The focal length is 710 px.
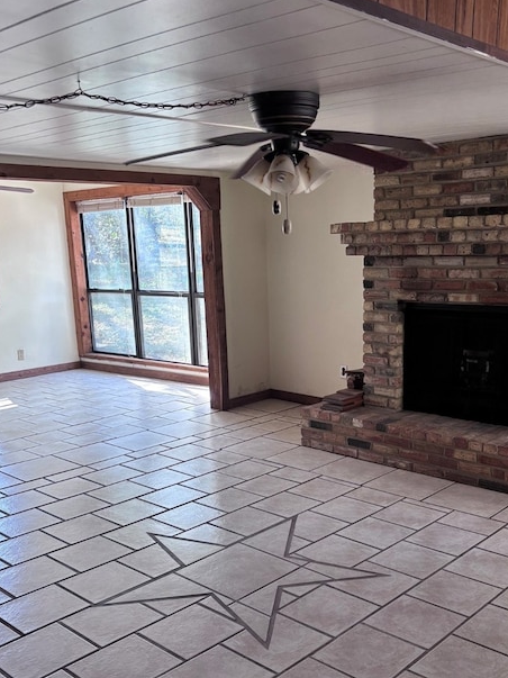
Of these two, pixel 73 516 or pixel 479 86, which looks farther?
pixel 73 516

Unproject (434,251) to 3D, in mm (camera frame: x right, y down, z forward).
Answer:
(1198, -579, 4685)

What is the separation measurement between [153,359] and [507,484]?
4873 millimetres

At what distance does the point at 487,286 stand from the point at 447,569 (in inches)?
77.6

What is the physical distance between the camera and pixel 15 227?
8.15 metres

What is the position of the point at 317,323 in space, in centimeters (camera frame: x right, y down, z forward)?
(57, -14, 635)

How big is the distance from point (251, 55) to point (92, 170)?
3.69m

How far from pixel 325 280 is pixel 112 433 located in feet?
7.35

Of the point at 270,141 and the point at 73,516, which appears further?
the point at 73,516

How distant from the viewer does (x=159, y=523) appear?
3.89 m

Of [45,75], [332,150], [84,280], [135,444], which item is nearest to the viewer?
[45,75]

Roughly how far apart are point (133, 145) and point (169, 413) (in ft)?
8.87

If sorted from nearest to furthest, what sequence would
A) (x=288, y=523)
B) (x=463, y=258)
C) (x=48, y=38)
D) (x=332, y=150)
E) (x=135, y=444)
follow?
(x=48, y=38) → (x=332, y=150) → (x=288, y=523) → (x=463, y=258) → (x=135, y=444)

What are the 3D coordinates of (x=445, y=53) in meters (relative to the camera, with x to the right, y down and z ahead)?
(0.58, -0.86, 2.16)

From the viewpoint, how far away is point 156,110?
3163 millimetres

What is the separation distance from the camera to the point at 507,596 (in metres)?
2.96

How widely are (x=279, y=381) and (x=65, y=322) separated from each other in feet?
10.4

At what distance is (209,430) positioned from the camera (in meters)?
5.77

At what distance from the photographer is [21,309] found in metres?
8.23

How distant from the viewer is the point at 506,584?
3059 mm

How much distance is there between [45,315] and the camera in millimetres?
8449

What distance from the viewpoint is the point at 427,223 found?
466 cm

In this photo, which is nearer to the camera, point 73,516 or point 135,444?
point 73,516
